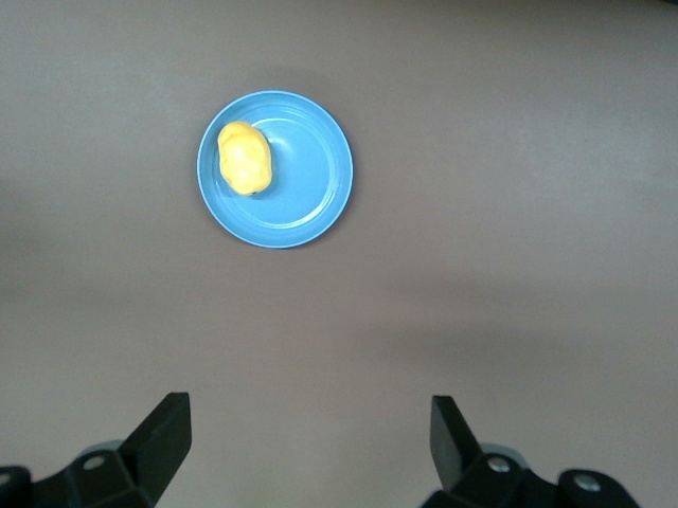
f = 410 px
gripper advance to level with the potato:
35 centimeters
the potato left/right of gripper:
left
